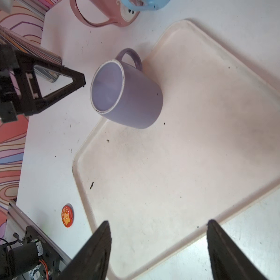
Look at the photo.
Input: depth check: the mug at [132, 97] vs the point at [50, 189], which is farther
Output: point at [50, 189]
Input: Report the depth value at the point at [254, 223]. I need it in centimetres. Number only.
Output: 17.2
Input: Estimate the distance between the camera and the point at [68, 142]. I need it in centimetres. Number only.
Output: 45.0
